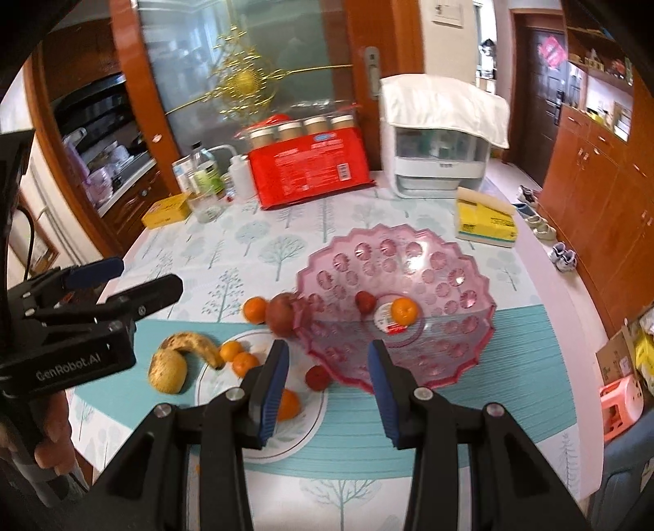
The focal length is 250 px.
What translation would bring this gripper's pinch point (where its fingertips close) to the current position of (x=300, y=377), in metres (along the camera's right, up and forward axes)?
(-0.039, -0.097, 0.197)

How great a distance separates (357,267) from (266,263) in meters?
0.187

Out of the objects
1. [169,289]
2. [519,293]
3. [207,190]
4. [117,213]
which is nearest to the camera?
[169,289]

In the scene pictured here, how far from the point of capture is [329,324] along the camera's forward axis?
33.9cm

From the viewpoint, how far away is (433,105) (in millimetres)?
373

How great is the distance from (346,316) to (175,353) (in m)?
0.274

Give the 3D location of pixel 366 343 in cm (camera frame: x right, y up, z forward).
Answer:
(5.4, -8.7, 33.8)

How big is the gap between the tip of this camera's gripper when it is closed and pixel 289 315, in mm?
212

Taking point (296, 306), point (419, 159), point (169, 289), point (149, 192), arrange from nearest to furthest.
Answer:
1. point (169, 289)
2. point (296, 306)
3. point (419, 159)
4. point (149, 192)

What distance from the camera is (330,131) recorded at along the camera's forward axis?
0.516 m

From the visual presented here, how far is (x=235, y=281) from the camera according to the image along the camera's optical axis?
459 millimetres

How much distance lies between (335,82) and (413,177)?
0.361 m

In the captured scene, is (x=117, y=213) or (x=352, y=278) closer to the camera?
(x=352, y=278)

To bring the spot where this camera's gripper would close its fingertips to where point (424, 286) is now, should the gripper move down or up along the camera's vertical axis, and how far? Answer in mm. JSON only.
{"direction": "up", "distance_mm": 28}

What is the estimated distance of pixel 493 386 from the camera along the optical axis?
10.61 inches

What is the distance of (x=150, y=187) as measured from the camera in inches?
54.92

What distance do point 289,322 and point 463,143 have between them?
526 millimetres

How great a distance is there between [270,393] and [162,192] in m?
2.046

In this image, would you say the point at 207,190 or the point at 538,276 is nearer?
the point at 538,276

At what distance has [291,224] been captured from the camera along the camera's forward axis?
1.813 feet

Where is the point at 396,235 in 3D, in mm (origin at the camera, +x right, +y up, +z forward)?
(114, 77, 401)

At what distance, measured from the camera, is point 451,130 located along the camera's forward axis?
1.400 ft

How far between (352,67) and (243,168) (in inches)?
16.19

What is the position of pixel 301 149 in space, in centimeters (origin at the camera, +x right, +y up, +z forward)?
(-6.1, 30.7, 52.2)

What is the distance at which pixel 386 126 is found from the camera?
470 mm

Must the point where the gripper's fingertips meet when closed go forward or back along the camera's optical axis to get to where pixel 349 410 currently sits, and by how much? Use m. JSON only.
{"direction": "forward", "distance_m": 0.159}

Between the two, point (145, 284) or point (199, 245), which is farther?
point (199, 245)
